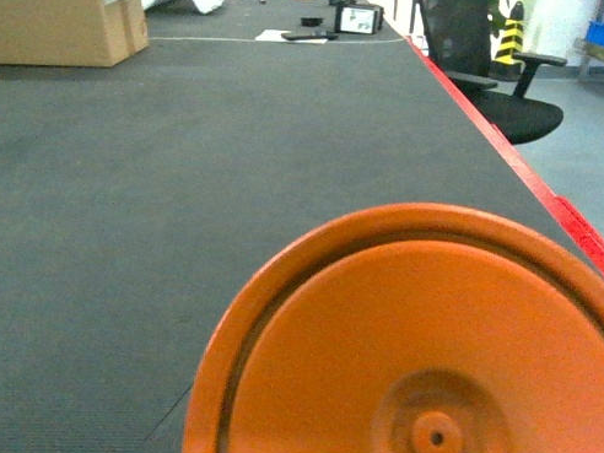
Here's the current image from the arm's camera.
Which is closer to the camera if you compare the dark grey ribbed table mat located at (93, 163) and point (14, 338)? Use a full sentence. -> Between the dark grey ribbed table mat located at (93, 163) and point (14, 338), the one more in the foreground is point (14, 338).
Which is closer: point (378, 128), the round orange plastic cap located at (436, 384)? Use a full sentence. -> Measured from the camera, the closer of point (378, 128) and the round orange plastic cap located at (436, 384) is the round orange plastic cap located at (436, 384).
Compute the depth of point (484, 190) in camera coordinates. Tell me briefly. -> The distance from the camera to point (484, 190) is 65.5 centimeters.
